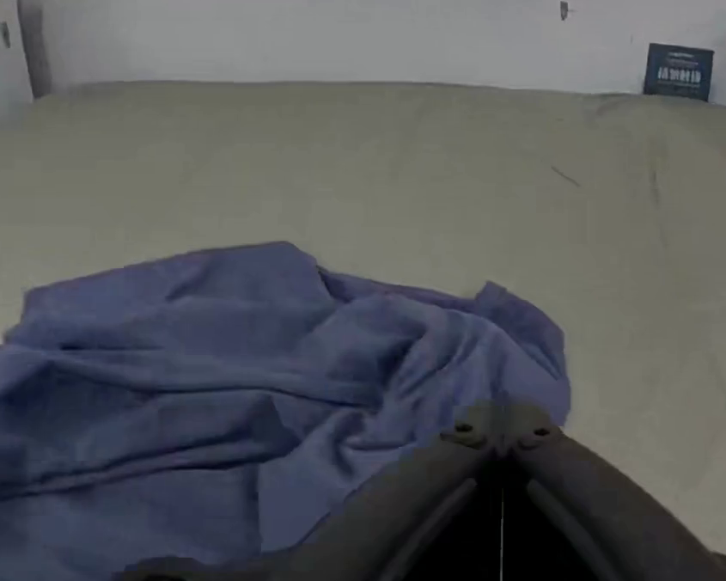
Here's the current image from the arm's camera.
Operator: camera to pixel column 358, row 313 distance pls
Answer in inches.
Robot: 15.4
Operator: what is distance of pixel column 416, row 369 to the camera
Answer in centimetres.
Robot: 35.2
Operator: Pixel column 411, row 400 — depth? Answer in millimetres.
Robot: 339
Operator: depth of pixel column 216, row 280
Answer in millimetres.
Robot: 490
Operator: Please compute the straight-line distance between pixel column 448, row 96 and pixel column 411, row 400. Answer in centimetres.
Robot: 77.5
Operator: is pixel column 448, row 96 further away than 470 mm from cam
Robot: yes
